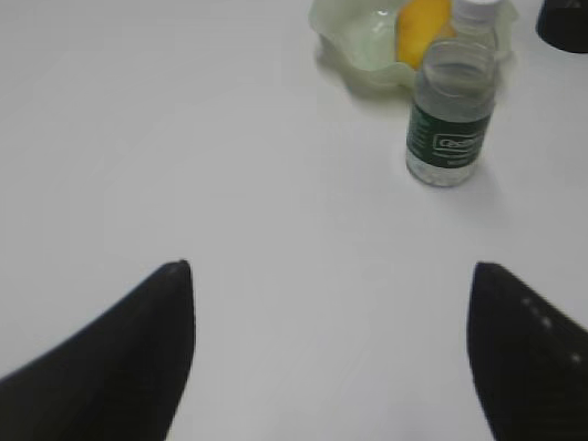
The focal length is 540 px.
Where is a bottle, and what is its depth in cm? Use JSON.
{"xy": [453, 102], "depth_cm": 39.1}
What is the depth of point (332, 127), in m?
0.505
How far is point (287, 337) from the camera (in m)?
0.364
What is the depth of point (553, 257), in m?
0.412
